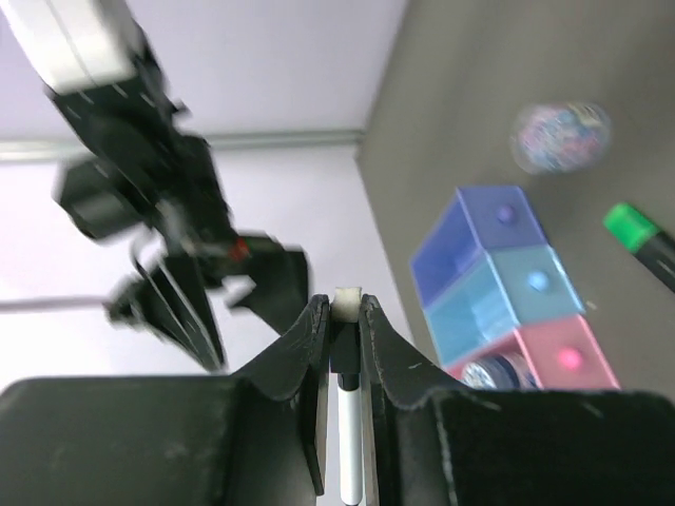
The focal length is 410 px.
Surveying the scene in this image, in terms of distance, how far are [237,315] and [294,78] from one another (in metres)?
0.447

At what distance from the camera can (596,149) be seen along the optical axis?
0.339 metres

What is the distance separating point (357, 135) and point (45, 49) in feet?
2.438

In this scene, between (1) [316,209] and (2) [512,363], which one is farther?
(1) [316,209]

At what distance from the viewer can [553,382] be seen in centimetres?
34.6

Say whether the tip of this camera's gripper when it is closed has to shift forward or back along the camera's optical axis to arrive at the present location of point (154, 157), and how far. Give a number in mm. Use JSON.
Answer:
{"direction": "forward", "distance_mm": 136}

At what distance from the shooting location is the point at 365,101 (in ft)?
2.823

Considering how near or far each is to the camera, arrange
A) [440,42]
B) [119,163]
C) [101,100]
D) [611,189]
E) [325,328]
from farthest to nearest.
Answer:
[440,42]
[611,189]
[119,163]
[101,100]
[325,328]

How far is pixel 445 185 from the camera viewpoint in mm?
588

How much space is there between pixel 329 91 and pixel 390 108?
151 millimetres

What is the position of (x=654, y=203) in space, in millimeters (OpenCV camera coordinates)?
(237, -38, 310)

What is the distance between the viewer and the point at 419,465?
0.150 feet

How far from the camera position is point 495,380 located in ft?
1.344

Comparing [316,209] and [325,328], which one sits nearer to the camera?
[325,328]

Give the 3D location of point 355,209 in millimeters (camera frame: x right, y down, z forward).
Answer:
(28, -94, 873)

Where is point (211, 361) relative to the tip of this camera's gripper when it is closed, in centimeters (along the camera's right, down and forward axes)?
(-8.0, 4.5, 9.7)

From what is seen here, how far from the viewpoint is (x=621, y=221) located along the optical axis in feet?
1.052

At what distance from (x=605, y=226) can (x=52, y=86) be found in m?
0.422

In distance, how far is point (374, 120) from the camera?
81.0 cm

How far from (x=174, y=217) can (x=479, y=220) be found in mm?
286

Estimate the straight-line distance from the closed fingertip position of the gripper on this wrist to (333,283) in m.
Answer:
0.633

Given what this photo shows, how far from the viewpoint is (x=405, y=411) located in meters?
0.044

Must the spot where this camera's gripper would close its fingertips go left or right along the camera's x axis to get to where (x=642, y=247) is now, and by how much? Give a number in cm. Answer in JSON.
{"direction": "right", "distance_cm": 22.5}

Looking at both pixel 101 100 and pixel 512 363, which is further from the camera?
pixel 512 363

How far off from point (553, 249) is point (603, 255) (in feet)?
0.189

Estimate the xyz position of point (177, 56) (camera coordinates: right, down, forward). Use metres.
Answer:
(-0.272, -0.325, 0.672)

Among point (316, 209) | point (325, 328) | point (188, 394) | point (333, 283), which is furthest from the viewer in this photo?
point (316, 209)
